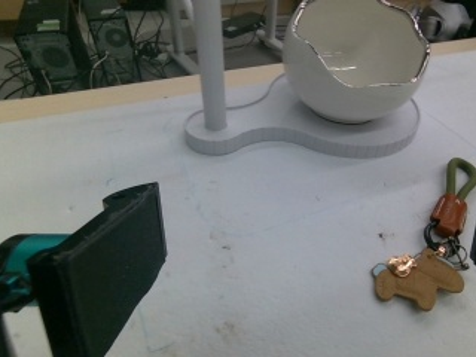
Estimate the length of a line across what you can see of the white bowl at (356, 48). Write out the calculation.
Physical span ≈ 12.7 cm
Edge pixels: (284, 61), (427, 61)
Span in pixels = 427 - 284 = 143 px
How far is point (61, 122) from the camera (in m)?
0.31
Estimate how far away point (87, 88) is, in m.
1.34
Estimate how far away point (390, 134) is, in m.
0.32
